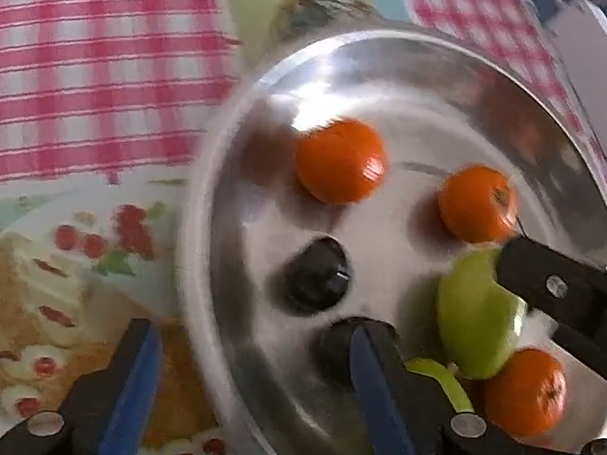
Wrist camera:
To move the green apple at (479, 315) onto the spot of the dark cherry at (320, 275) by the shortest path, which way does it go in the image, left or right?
Left.
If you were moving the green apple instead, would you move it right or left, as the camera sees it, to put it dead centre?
Left.
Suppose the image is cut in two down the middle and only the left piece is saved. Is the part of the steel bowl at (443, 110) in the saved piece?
No.
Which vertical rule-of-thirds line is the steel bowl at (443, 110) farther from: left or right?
Left.
